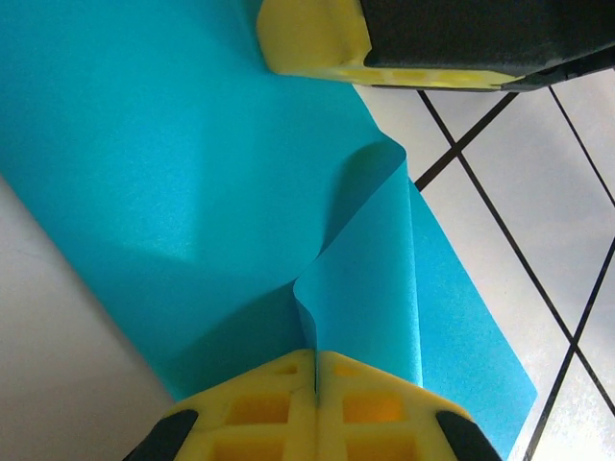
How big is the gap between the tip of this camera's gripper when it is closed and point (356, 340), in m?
0.01

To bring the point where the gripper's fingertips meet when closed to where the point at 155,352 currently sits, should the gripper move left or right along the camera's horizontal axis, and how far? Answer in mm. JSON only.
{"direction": "left", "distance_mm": 33}

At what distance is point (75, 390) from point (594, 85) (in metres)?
0.30

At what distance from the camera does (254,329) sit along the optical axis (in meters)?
0.09

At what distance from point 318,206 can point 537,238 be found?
0.12 metres

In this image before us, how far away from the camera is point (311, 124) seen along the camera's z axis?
0.11m

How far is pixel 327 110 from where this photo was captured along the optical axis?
4.56 inches

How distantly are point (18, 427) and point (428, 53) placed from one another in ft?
0.34

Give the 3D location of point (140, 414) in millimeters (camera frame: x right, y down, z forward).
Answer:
(-34, 38, 78)

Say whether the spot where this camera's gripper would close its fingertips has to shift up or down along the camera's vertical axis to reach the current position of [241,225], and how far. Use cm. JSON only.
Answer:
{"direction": "up", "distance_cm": 3.6}

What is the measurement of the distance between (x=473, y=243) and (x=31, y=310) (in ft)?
0.45

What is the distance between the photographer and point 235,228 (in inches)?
3.68

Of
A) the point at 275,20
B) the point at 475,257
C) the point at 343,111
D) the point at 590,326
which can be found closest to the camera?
the point at 275,20

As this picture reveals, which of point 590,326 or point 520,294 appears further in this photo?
point 590,326

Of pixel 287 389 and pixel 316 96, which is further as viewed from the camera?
pixel 316 96

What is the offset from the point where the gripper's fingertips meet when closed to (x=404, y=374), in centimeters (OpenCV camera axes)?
(2.5, 0.4, 0.8)

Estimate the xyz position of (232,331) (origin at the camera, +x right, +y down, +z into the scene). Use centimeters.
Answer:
(-1.7, 2.3, 8.9)

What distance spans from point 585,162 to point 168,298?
227 millimetres

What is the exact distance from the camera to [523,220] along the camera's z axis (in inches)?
6.44

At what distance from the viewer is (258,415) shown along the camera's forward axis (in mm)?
73

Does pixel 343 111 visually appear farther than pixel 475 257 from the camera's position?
No

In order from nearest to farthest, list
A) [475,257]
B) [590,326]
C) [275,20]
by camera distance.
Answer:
[275,20]
[475,257]
[590,326]

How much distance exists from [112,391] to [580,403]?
7.03 inches

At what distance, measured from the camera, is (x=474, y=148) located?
156 millimetres

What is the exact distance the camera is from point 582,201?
0.20 m

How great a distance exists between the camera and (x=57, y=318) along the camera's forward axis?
0.07m

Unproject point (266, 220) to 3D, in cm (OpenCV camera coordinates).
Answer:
(-1.0, -0.3, 9.8)
